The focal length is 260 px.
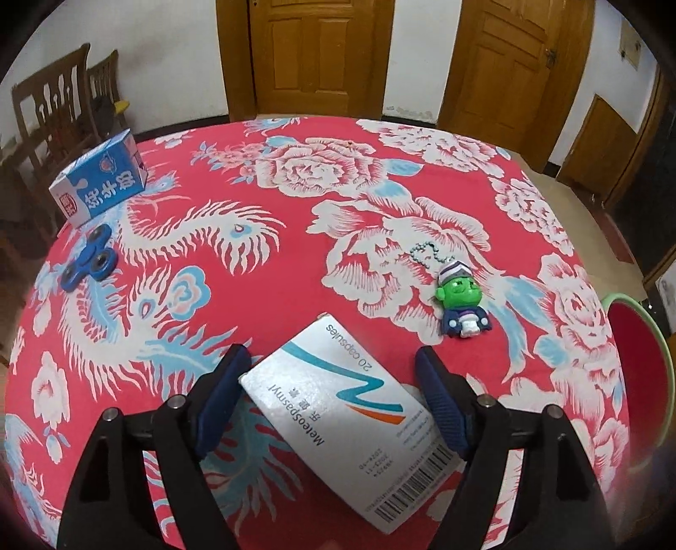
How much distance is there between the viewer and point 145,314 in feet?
0.42

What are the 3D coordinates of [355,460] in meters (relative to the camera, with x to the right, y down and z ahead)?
(0.008, 0.068, 0.081)

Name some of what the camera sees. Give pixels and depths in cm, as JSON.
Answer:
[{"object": "white medicine box", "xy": [338, 419], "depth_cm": 9.0}]

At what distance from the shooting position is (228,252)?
156 millimetres

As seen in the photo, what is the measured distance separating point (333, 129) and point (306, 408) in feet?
0.92

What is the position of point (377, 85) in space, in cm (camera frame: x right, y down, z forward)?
(24.4, -112.7, 118.6)

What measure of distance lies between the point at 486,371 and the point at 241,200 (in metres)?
0.20

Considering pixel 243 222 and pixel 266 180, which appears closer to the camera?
pixel 243 222

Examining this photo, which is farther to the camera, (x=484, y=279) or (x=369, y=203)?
(x=369, y=203)

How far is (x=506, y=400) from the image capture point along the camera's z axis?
105mm

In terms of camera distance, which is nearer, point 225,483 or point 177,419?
point 177,419

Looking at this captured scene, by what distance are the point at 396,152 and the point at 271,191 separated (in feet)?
0.44

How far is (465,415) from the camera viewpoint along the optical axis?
0.220ft

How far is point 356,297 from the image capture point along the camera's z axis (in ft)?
0.46

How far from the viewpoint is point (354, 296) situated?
0.14m

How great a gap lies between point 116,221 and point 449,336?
0.28m

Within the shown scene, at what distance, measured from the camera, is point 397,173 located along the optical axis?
21.3 centimetres

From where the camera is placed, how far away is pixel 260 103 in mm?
1526
